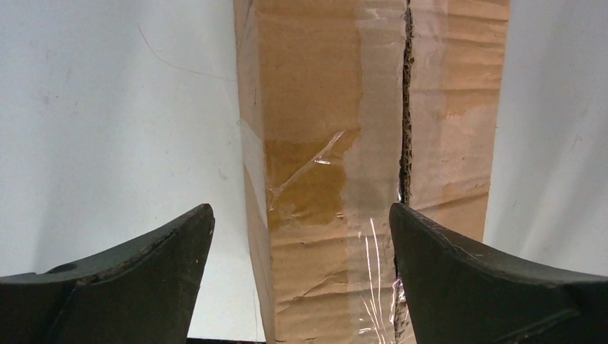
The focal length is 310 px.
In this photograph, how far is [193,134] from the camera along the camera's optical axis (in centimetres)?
32.4

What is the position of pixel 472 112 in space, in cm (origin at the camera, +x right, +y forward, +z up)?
(9.2, 16.9, 3.3)

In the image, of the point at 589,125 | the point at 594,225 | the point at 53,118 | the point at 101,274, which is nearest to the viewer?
the point at 101,274

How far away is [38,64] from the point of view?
0.27 m

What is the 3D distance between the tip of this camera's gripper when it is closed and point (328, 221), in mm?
16

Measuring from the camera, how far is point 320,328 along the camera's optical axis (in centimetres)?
16.9

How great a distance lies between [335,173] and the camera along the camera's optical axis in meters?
0.15

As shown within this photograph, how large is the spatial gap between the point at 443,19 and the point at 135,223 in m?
0.33

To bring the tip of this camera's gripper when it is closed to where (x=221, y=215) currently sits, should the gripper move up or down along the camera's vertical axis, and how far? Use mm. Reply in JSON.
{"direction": "down", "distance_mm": 31}

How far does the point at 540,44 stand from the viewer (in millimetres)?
432

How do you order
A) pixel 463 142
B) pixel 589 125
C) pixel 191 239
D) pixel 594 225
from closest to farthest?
pixel 191 239, pixel 463 142, pixel 589 125, pixel 594 225

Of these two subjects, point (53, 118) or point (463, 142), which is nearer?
point (463, 142)

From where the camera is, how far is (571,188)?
517mm

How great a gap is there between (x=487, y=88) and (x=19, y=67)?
0.37 m

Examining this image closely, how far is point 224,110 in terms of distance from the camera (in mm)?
328

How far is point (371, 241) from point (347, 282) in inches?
1.02

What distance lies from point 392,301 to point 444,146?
0.09 meters

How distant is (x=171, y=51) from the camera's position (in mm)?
301

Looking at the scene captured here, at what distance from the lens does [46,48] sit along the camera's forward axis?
0.27 metres

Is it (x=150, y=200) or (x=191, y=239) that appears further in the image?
(x=150, y=200)

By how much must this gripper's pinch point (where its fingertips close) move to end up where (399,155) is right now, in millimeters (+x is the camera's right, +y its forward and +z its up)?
(50, 8, 26)

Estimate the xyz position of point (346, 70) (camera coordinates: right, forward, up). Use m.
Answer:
(0.019, 0.141, 0.047)

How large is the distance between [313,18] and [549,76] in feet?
1.58

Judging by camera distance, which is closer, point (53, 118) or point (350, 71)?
point (350, 71)

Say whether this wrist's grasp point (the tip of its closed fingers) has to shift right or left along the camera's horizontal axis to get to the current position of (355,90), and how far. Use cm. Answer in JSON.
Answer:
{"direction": "right", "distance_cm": 2.5}

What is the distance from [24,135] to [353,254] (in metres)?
0.32

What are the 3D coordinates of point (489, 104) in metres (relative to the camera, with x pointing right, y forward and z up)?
(0.104, 0.173, 0.039)
